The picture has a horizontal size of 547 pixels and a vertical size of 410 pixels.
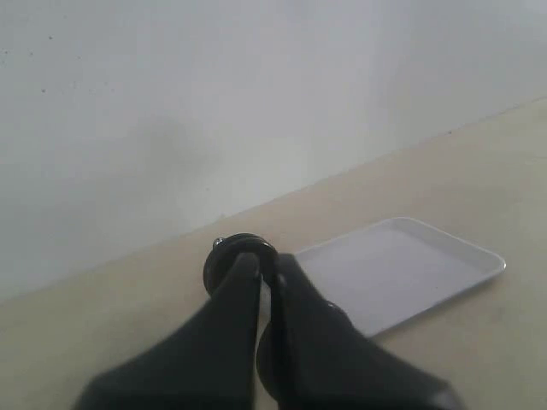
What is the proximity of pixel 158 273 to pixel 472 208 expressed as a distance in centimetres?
44.1

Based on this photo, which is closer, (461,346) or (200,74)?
(461,346)

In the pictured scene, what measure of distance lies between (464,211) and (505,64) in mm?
545

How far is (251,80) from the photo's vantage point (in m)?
0.638

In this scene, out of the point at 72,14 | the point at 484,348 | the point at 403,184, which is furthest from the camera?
the point at 403,184

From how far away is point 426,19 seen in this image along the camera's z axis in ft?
2.575

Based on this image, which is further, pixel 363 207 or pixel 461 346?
pixel 363 207

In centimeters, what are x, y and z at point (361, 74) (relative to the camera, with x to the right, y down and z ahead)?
(16.0, -19.8, 74.9)

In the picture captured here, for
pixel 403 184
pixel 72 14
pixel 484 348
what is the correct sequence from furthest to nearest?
pixel 403 184 > pixel 72 14 > pixel 484 348

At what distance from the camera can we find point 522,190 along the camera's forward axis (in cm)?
61.9

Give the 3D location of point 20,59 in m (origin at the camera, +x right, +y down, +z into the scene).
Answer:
(-0.289, -0.146, 0.489)

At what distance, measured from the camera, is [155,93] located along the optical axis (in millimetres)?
573

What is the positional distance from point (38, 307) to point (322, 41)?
562mm

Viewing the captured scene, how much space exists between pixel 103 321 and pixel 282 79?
1.393 ft

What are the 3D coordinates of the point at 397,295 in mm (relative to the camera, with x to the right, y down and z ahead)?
(132, 115, 447)

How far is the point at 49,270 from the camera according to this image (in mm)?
568

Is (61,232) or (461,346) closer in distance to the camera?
(461,346)

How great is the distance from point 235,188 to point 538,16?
0.827 metres

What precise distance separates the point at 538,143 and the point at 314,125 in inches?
16.57

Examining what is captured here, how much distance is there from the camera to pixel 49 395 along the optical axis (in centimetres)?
37.7

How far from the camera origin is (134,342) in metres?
0.425

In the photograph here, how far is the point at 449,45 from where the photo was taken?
0.843 meters

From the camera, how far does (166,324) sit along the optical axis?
446 millimetres
